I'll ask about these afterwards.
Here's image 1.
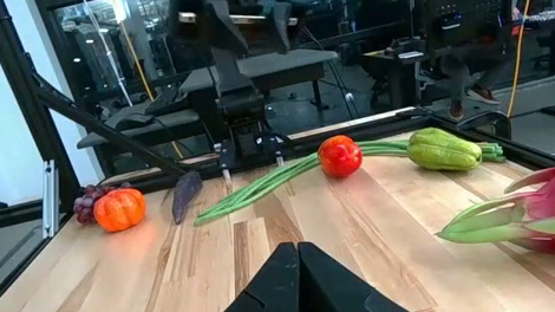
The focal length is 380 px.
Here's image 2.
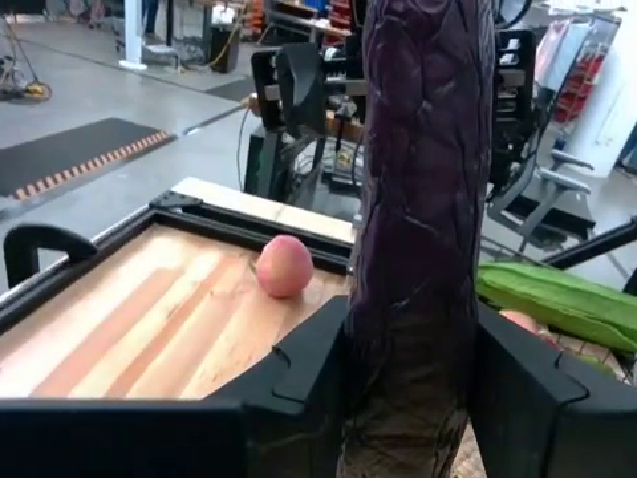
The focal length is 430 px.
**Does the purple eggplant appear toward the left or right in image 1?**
left

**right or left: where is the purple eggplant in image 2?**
right

